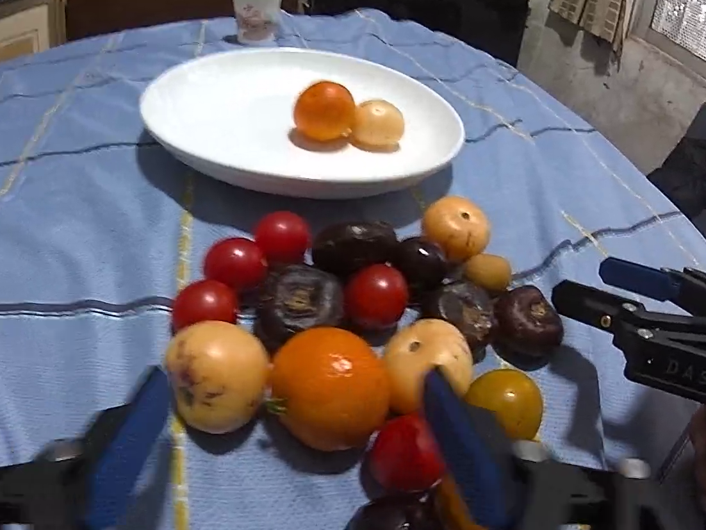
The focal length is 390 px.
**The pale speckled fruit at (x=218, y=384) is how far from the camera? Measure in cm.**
12.7 centimeters.

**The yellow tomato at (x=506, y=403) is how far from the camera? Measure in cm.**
12.8 centimeters.

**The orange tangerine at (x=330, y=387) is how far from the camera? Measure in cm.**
12.5 centimeters.

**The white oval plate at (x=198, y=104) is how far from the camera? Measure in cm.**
31.3 centimeters.

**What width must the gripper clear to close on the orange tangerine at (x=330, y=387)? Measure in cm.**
4.1 centimeters.

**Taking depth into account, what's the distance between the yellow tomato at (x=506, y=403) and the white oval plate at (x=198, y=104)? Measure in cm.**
31.4 centimeters.

